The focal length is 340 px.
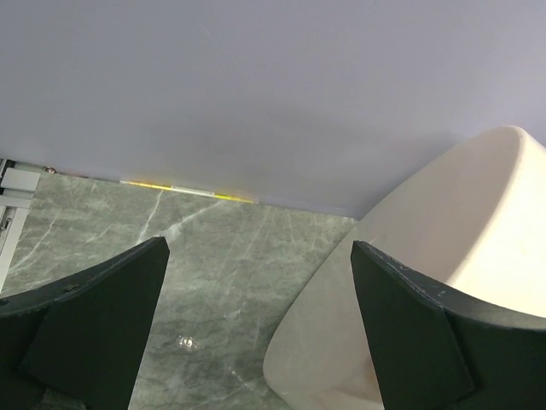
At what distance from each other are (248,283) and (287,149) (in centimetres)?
14.3

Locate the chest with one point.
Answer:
(443, 283)

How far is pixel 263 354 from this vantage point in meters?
0.328

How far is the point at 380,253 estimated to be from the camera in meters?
0.126

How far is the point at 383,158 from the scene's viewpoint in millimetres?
307

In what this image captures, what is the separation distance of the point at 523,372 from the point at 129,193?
0.347 meters

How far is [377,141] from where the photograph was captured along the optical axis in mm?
284

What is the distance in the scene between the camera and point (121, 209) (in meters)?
0.334

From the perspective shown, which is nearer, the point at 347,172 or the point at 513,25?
the point at 513,25

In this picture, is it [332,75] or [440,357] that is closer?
[440,357]

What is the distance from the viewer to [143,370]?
0.293 metres

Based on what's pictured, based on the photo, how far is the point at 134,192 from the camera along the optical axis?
344 millimetres

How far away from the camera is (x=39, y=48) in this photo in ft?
0.689

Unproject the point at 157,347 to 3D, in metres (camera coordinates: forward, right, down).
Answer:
(0.302, -0.104, 0.127)

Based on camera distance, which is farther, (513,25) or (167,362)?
(167,362)

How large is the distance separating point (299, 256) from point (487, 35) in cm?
25.8

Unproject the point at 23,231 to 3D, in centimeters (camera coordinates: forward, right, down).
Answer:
(30.2, -22.7, 2.2)

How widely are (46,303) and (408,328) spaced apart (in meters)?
0.089
